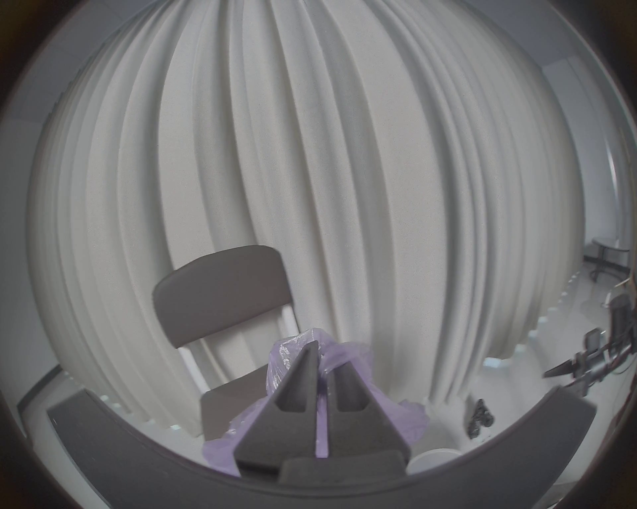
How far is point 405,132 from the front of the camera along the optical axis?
344 mm

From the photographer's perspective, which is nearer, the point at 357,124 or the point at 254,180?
the point at 357,124

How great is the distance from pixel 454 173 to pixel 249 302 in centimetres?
65.8

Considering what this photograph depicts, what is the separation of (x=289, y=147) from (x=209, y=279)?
1.286 feet

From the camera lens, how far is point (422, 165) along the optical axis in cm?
35.0

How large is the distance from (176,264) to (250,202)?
289mm

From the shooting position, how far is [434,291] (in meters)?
0.411

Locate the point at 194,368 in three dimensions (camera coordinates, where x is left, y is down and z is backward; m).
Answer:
(0.357, 0.326, -0.371)

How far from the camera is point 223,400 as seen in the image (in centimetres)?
34.3

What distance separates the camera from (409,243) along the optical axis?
0.421 m

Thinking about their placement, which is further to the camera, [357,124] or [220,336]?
[220,336]

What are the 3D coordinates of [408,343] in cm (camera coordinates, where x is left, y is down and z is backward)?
(-28.8, 28.5, -48.0)

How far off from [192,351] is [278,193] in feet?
1.666

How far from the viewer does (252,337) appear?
523 millimetres

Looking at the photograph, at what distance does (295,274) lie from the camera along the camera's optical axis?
45.5 centimetres

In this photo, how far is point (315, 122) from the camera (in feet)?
1.107

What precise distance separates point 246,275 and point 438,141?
63.8 cm

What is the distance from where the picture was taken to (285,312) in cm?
56.0

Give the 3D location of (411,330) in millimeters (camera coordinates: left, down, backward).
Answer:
(-285, 232, -467)

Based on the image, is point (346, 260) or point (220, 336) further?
point (220, 336)

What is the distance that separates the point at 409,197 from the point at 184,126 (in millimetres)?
659
